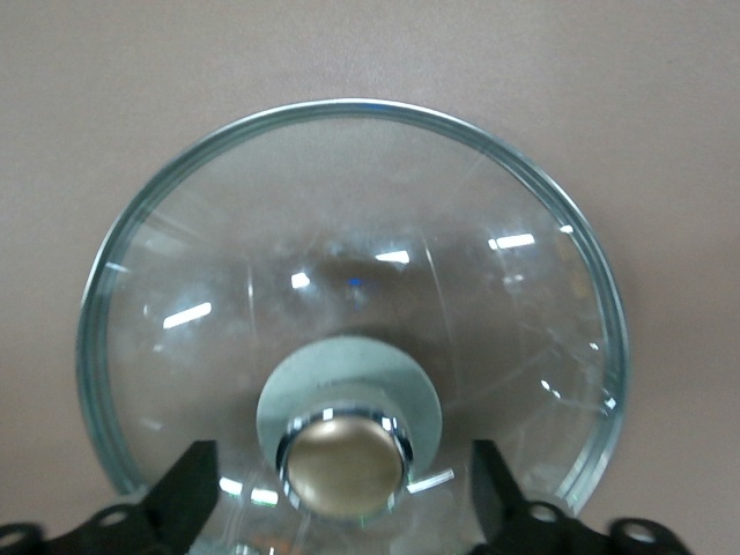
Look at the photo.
Operator: So how far away from us is the lid at column 346, row 290 in this picture?
Robot: 19.3 cm
Operator: How far apart are the spot at column 540, row 120 and the lid at column 346, row 290 in real space, point to point?
Robot: 10.5 cm
Operator: From the camera, how far is the spot at column 2, row 285?
Robot: 19.2 cm
Operator: What's the z-distance of the spot at column 600, row 157 from the camera?
Robot: 18.2 cm
Operator: Need depth of the spot at column 589, row 377 from the camera.
Robot: 20.1 cm
